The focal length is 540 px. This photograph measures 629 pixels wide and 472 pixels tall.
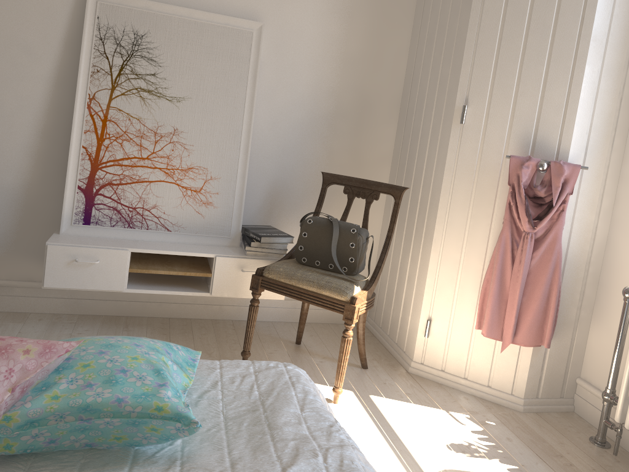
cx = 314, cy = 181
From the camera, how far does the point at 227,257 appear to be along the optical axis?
8.56ft

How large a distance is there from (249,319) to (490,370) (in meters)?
1.12

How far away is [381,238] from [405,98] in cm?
82

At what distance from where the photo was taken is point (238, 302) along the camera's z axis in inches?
118

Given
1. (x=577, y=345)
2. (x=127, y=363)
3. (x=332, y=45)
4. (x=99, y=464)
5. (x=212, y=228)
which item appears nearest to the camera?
(x=99, y=464)

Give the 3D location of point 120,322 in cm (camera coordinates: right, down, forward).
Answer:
(-98, 71, 274)

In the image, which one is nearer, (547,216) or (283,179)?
(547,216)

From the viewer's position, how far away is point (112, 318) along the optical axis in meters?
2.78

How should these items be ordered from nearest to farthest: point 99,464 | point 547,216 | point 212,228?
point 99,464 → point 547,216 → point 212,228

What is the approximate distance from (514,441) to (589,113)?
4.51ft

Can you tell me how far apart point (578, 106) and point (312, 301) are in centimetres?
139

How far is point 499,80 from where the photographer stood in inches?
95.6

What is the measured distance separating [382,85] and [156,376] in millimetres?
2361

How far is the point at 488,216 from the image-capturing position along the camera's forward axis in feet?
8.08

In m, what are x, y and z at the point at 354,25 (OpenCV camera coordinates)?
(0.22, -0.85, 2.97)

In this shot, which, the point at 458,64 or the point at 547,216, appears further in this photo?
the point at 458,64

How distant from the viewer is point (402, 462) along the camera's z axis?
189cm

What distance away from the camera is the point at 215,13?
2766 mm

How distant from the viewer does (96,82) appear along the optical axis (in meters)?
2.59

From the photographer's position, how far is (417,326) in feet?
8.66

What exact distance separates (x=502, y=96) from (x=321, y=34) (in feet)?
3.39

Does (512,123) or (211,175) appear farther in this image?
(211,175)

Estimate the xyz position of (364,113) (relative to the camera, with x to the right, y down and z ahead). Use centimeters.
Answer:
(28, -38, 305)
